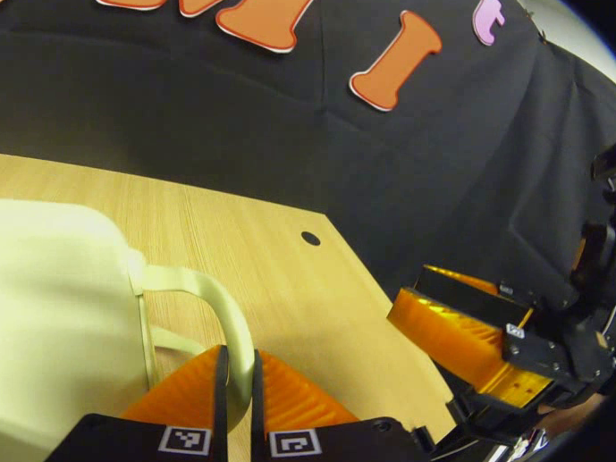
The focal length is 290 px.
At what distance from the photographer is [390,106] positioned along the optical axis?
0.574 metres

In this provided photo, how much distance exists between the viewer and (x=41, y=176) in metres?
0.332

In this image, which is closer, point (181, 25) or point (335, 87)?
point (181, 25)

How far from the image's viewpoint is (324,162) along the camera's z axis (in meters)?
0.644

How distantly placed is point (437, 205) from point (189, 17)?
708 mm

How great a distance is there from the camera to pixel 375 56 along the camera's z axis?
47.8cm

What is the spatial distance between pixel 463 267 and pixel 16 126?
1163mm

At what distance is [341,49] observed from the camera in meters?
0.444

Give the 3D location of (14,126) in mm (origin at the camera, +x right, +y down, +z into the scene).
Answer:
(-510, -226, 272)

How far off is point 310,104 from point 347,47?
158mm

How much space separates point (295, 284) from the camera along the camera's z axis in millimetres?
520

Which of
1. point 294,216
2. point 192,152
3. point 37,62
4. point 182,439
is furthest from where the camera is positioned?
point 294,216

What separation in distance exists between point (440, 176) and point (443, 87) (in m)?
0.251

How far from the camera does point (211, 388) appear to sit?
0.099 metres

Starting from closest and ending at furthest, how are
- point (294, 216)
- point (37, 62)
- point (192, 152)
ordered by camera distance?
point (37, 62) < point (192, 152) < point (294, 216)

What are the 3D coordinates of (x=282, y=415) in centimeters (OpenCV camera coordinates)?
(-0.4, 7.6, 8.4)

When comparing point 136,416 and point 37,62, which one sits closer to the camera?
point 136,416

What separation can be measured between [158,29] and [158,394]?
1.663 feet

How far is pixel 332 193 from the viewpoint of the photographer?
0.692 m

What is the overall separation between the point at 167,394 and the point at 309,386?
0.060m

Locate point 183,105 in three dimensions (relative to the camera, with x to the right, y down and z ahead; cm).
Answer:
(-20.5, -25.2, 42.0)

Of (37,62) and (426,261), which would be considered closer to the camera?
(37,62)

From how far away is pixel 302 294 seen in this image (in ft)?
1.674
